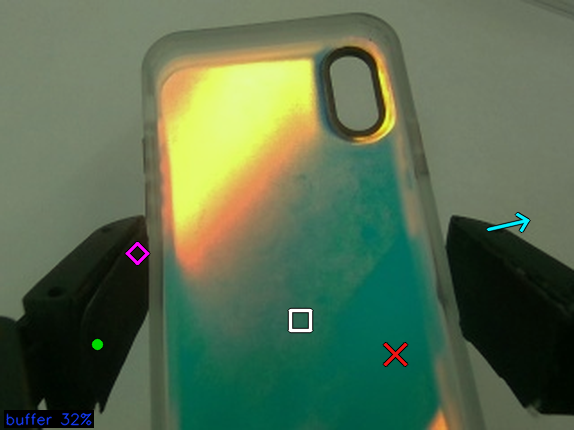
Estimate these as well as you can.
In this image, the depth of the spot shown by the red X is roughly 80 mm.
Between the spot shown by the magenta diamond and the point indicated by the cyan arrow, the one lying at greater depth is the point indicated by the cyan arrow.
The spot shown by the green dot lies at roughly 68 mm from the camera.
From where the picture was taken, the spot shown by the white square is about 81 mm away.
